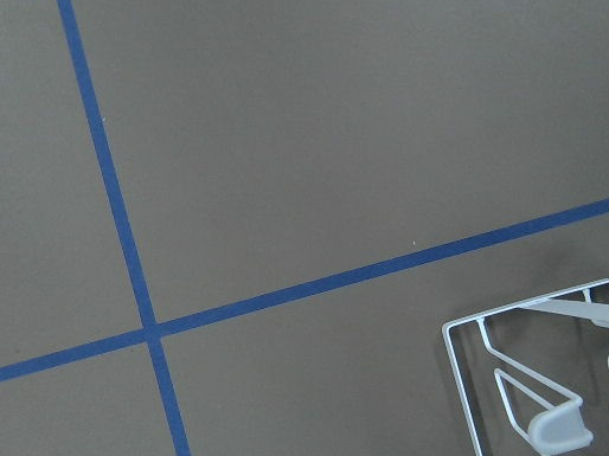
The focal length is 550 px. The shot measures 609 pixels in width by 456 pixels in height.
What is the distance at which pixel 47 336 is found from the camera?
1.331ft

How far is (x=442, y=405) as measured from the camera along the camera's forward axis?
39.1 cm

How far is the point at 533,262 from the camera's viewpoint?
397 mm

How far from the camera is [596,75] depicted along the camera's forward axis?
405mm

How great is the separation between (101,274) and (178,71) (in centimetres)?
16.0

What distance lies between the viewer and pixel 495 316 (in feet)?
1.291

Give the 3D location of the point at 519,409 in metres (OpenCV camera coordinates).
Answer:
(0.155, 0.131, 0.388)

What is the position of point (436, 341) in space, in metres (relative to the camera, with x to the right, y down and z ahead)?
(0.096, 0.083, 0.395)

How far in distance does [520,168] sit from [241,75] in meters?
0.218

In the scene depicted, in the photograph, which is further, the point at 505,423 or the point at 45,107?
the point at 45,107

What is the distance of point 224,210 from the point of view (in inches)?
16.05

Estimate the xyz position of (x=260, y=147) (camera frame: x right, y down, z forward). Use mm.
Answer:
(-33, -59, 410)

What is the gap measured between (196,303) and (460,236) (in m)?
0.200

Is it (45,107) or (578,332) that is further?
(45,107)

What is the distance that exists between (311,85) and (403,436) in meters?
0.266

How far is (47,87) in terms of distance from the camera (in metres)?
0.418

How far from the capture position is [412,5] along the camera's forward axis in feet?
1.356

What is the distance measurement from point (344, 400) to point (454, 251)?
13.6 centimetres

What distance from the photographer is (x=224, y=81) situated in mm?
414

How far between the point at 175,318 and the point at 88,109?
0.550 feet
